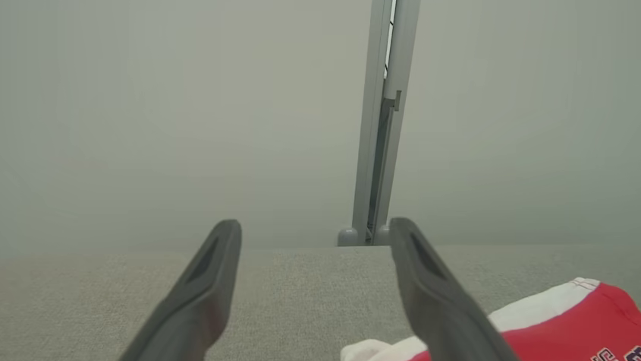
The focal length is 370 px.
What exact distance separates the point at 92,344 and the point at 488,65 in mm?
665

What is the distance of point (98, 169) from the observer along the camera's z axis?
0.656 metres

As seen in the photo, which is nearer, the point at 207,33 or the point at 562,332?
the point at 562,332

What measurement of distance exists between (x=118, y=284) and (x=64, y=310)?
5.0 centimetres

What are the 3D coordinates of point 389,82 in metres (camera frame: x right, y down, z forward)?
(0.117, -0.166, 0.643)

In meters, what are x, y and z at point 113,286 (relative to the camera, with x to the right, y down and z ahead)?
(-0.199, 0.101, 0.349)

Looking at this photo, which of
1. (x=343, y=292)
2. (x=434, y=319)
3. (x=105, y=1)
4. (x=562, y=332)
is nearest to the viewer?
(x=434, y=319)

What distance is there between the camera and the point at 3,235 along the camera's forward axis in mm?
692

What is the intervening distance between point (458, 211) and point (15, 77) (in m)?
0.810

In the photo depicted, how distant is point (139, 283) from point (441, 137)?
543mm

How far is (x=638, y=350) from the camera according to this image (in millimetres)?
264

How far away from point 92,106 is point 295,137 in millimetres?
338

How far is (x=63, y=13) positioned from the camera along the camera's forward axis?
0.560 metres

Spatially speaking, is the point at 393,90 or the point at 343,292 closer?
the point at 343,292

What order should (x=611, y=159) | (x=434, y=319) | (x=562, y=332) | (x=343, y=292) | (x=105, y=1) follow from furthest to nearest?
(x=611, y=159), (x=105, y=1), (x=343, y=292), (x=562, y=332), (x=434, y=319)

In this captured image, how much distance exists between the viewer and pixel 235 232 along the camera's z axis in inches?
3.80

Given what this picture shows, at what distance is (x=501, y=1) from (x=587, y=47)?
0.581ft

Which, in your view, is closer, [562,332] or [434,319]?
[434,319]

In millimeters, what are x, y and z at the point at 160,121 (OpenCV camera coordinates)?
(-269, -98, 632)

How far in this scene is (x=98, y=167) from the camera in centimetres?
65.4

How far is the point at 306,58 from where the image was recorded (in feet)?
1.995

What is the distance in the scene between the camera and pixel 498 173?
71.1cm

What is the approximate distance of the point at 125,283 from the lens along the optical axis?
0.354 meters
